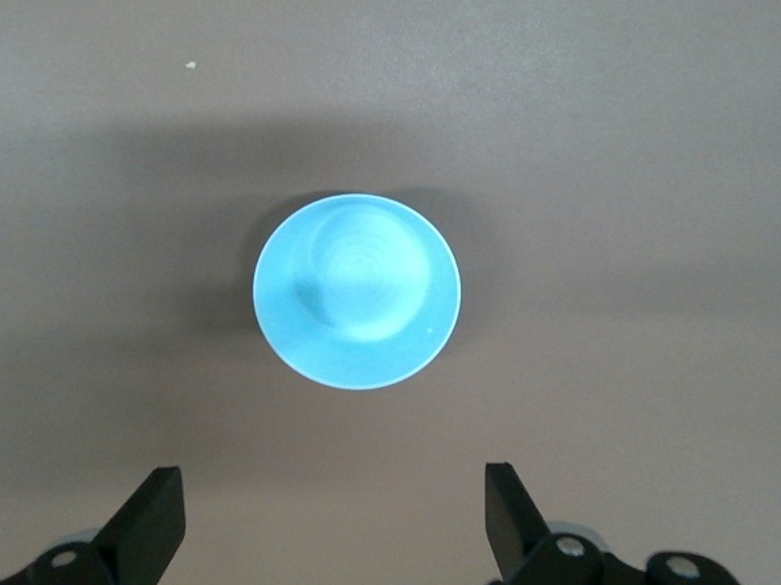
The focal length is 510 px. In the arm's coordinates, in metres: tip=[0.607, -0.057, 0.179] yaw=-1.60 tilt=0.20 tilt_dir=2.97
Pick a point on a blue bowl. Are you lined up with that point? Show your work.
Blue bowl: pixel (358, 275)
Going straight down, the gripper lands at: (357, 289)
Offset right in the image ≈ 0.001 m
Offset up in the image ≈ 0.009 m
Image right, in the arm's axes = (cos(yaw), sin(yaw)) = (cos(-1.60), sin(-1.60)) = (-0.029, -1.000)
Image up, in the arm's axes = (-sin(yaw), cos(yaw)) = (1.000, -0.029)
Move = offset right × image right + offset up × image up = 0.001 × (-0.029, -1.000) + 0.009 × (1.000, -0.029) = (0.009, -0.001) m
Goal = tip + move = (0.607, -0.057) + (0.009, -0.001) = (0.616, -0.058) m
Length of the move = √(0.009² + (-0.001)²) = 0.009 m
Lined up (within 0.02 m)? 0.009 < 0.02, so yes
